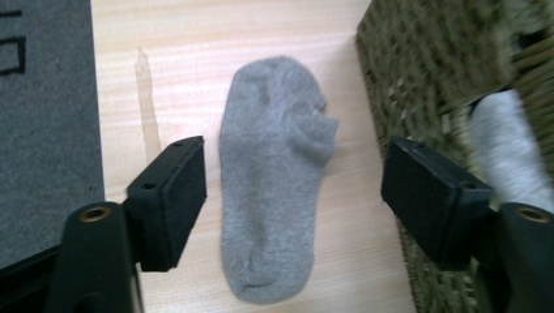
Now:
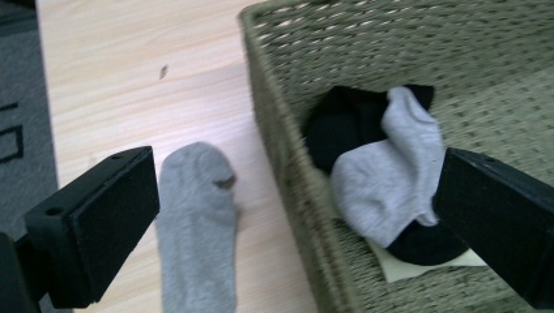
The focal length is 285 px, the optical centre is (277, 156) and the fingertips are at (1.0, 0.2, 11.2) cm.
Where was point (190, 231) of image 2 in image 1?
[274, 163]
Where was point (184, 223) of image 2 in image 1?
[267, 152]
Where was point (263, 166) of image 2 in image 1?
[360, 100]
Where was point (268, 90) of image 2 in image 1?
out of view
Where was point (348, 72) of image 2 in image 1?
out of view
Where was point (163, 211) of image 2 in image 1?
[236, 135]
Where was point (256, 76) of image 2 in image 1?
out of view
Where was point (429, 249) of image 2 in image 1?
out of view
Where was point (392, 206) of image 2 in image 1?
out of view
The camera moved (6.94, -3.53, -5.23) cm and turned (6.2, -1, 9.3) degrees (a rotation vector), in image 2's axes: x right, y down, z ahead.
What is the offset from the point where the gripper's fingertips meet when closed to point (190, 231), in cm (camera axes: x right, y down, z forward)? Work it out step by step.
Same point in image 1: (274, 163)
Lens distortion: small
Without the rotation = (274, 163) rotated by (-6.2, 1, -9.3) degrees = (283, 194)
Shift in x = 283 − 190 = 93 px
Pixels from centre = 283 − 277 = 6 px
Depth = (focal length × move right − pixels from centre × move ahead) ÷ shift = (285 × 6.94 − 6 × (-5.23)) ÷ 93 = (1977.9 − (-31.38)) ÷ 93 = 2009.28 ÷ 93 = 21.6 cm
Right of the camera = (x − centre x) × depth ÷ focal length = (190 − 277) × 21.6 ÷ 285 = -6.6 cm
Down from the camera = (y − centre y) × depth ÷ focal length = (231 − 156) × 21.6 ÷ 285 = 5.7 cm
From the fingertips = (right, down, depth) − fingertips = (-6.6, 5.7, 21.6) − (1.0, 0.2, 11.2) = (-7.6, 5.5, 10.4) cm
Between the fingers? no
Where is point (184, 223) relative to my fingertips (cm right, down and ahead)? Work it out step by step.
Same point in image 1: (267, 152)
Lens distortion: small
Without the rotation = (267, 152) rotated by (-6.2, 1, -9.3) degrees = (274, 184)
Shift in x = 274 − 184 = 90 px
Pixels from centre = 274 − 277 = -3 px
Depth = (focal length × move right − pixels from centre × move ahead) ÷ shift = (285 × 6.94 − (-3) × (-5.23)) ÷ 90 = (1977.9 − 15.69) ÷ 90 = 1962.21 ÷ 90 = 21.8 cm
Right of the camera = (x − centre x) × depth ÷ focal length = (184 − 277) × 21.8 ÷ 285 = -7.1 cm
Down from the camera = (y − centre y) × depth ÷ focal length = (223 − 156) × 21.8 ÷ 285 = 5.1 cm
From the fingertips = (right, down, depth) − fingertips = (-7.1, 5.1, 21.8) − (1.0, 0.2, 11.2) = (-8.1, 4.9, 10.6) cm
Between the fingers? no
